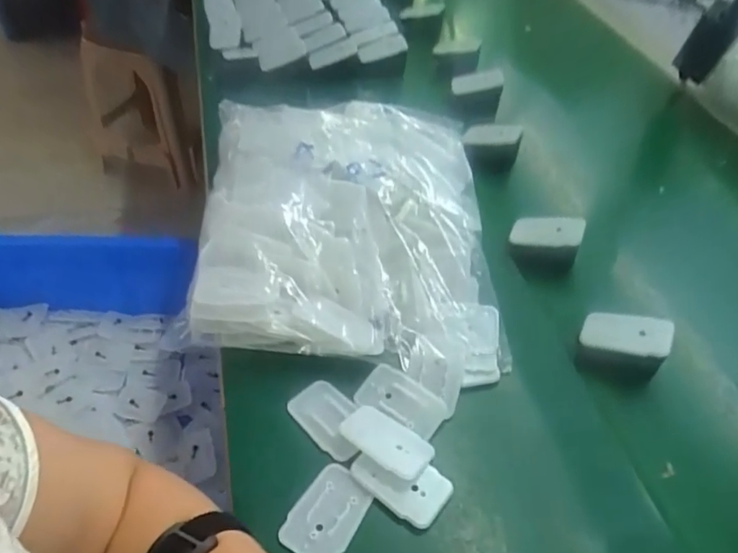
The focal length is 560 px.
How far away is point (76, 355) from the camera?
71.4 cm

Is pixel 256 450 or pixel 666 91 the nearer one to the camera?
pixel 256 450

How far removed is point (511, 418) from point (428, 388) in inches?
2.72

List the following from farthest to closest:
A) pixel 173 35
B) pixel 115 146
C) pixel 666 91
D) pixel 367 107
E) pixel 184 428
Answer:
1. pixel 115 146
2. pixel 173 35
3. pixel 666 91
4. pixel 184 428
5. pixel 367 107

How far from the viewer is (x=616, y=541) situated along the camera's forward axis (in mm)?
374

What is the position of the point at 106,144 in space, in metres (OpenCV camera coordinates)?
(-0.728, -0.360, 1.566)

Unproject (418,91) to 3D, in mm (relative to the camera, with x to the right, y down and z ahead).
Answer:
(67, -257, 822)

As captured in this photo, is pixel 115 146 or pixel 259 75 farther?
pixel 115 146

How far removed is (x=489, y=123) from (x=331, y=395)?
40.3cm

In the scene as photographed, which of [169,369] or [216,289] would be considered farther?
[169,369]

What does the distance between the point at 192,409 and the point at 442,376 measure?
37.6 centimetres

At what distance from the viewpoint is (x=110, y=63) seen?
1366mm

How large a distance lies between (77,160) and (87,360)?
114.9 cm

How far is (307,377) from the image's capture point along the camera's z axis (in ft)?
1.495

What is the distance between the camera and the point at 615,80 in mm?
980

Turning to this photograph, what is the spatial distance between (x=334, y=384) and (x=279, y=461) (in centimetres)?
8.2

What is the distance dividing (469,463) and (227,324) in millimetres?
218

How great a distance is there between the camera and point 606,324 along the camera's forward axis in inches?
18.87

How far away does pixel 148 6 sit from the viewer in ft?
4.035

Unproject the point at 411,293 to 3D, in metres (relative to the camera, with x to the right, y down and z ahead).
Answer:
(0.035, 0.015, 0.484)

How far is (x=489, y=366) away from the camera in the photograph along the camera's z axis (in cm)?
47.0

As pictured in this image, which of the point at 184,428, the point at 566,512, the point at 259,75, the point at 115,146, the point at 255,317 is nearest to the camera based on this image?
the point at 566,512

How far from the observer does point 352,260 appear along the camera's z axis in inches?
19.03
